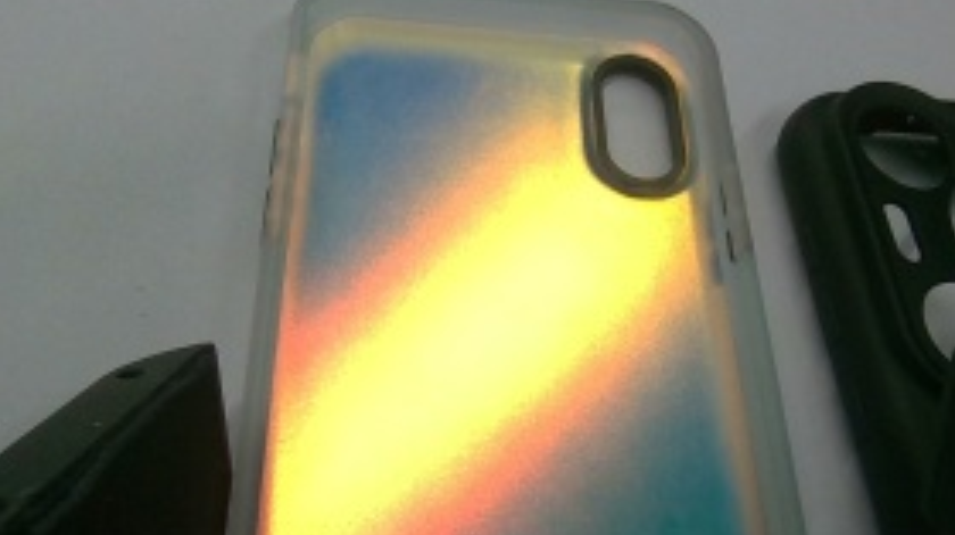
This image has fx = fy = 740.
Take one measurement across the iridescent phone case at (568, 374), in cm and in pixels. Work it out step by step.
Actual span ~ 7.9 cm
Edges: (254, 374), (769, 374)
Span in the image = 769 - 254 = 515 px
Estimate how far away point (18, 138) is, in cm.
11.6
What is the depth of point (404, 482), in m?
0.103
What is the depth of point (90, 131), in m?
0.119
